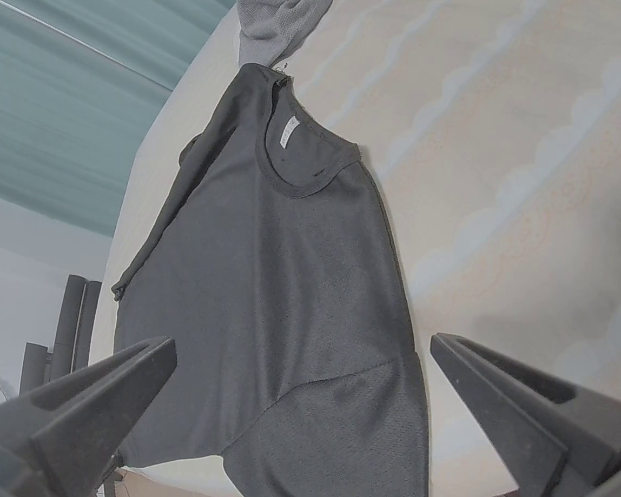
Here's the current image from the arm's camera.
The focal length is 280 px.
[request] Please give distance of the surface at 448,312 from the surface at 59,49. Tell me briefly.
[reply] About 201.9 cm apart.
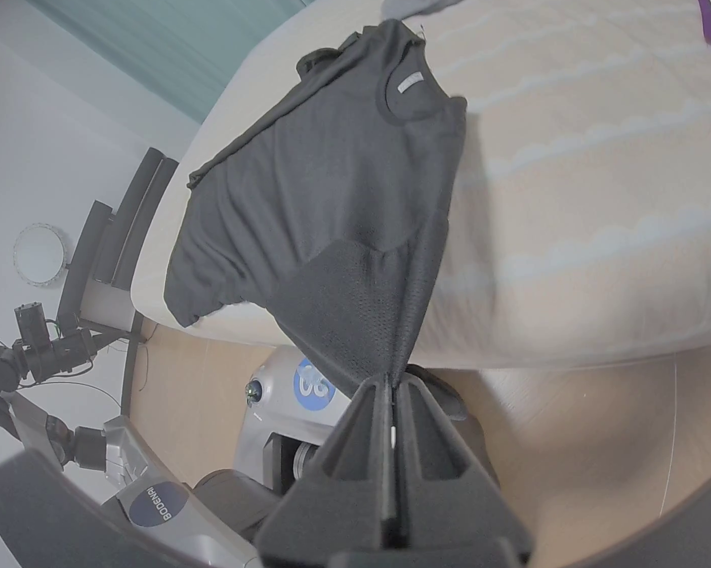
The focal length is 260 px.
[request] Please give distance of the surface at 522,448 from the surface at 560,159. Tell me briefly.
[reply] About 53.1 cm apart.
